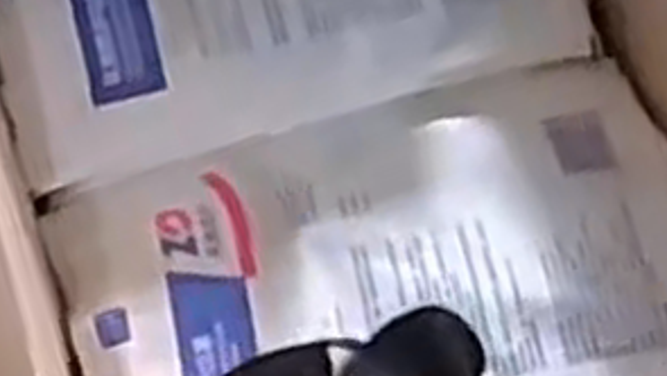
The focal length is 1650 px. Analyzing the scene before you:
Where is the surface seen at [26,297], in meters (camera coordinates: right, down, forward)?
(-0.081, 0.029, 0.436)

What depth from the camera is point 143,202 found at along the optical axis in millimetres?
502

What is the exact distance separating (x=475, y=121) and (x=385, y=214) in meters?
0.042

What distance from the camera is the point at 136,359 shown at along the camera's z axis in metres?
0.474

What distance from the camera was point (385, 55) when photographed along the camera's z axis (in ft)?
1.661

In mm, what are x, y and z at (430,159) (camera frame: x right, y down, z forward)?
(29, -9, 498)

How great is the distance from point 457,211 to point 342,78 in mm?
55

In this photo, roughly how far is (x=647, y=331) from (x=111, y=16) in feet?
0.611

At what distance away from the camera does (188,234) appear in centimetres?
49.8

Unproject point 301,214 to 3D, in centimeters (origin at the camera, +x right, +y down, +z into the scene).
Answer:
(-0.9, 0.8, 48.9)

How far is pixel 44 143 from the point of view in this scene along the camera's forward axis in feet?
1.657

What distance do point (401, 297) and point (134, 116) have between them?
0.324 feet

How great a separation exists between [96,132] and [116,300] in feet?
0.173

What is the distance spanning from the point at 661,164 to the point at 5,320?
0.656 feet

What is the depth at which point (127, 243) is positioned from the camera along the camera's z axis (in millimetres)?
496

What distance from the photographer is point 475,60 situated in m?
0.508

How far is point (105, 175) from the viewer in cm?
50.3

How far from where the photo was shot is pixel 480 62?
1.669ft
